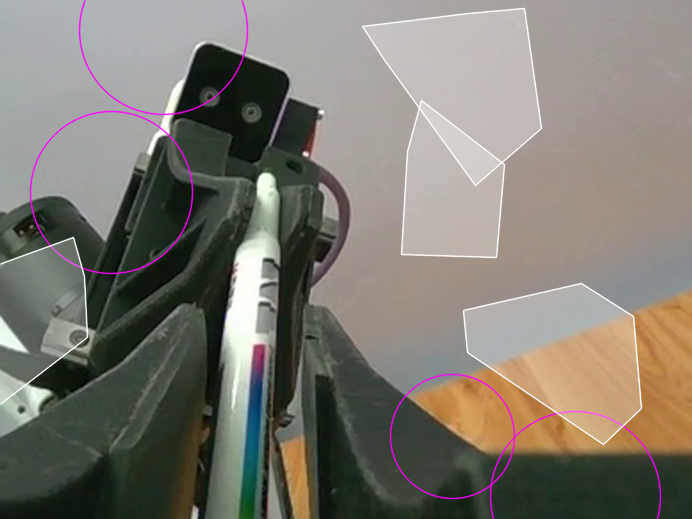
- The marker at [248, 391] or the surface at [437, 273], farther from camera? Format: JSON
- {"answer": "surface at [437, 273]"}
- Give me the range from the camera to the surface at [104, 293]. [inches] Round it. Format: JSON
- {"answer_in": 10}
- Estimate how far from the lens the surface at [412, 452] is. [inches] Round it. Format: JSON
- {"answer_in": 3}
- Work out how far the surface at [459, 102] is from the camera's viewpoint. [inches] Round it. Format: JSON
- {"answer_in": 29}
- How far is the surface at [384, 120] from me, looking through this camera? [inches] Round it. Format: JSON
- {"answer_in": 29}
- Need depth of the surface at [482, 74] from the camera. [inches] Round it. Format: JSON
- {"answer_in": 29}
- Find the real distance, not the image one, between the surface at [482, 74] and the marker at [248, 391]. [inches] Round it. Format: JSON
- {"answer_in": 26}
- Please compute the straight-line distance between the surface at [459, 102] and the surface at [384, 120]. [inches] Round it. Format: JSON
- {"answer_in": 3}
